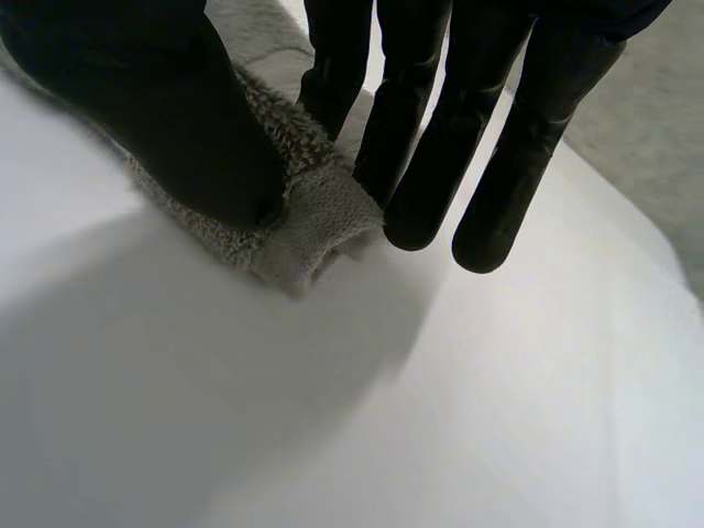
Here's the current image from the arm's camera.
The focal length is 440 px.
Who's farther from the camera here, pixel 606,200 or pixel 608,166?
pixel 608,166
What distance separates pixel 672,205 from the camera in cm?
55.1 cm
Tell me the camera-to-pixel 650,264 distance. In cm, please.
40.2 cm
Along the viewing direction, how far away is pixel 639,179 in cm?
55.6 cm
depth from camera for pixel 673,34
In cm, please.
48.1 cm
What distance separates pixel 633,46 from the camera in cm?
50.2 cm
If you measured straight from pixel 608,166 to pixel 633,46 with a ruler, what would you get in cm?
14.2 cm
